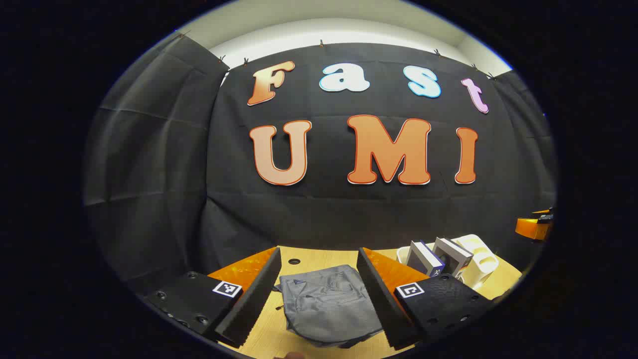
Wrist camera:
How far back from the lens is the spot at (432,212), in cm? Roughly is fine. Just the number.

65

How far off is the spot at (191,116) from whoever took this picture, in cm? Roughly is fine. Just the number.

64

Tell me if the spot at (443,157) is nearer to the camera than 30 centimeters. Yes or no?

No.

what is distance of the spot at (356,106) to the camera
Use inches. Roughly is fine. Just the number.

26

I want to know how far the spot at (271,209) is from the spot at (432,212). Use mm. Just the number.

856

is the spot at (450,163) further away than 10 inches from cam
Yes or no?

Yes.

